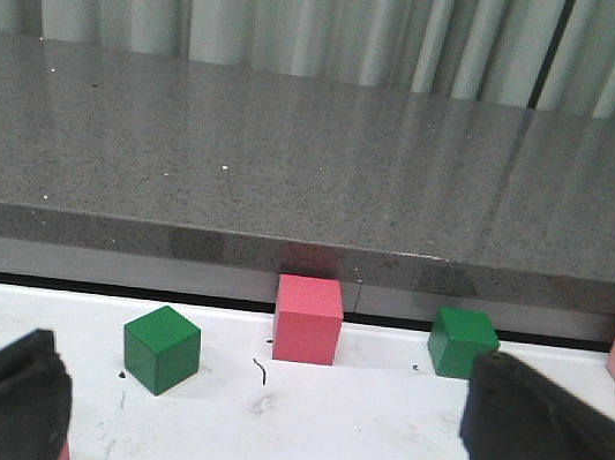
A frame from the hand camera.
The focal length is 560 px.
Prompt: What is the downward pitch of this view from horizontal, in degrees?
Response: 29°

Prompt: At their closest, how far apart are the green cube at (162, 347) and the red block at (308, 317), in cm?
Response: 7 cm

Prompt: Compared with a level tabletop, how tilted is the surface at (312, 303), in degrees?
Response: 1°

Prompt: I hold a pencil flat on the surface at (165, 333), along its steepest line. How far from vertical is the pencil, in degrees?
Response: 89°

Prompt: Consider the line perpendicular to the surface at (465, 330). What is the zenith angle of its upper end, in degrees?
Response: 2°

